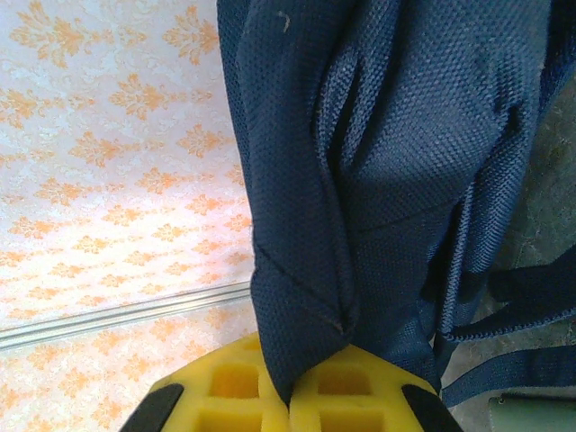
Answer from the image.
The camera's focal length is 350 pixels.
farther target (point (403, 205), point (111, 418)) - point (111, 418)
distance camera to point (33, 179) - 43.0 cm
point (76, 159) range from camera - 42.3 cm
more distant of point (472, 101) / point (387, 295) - point (387, 295)
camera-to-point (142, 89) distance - 37.2 cm
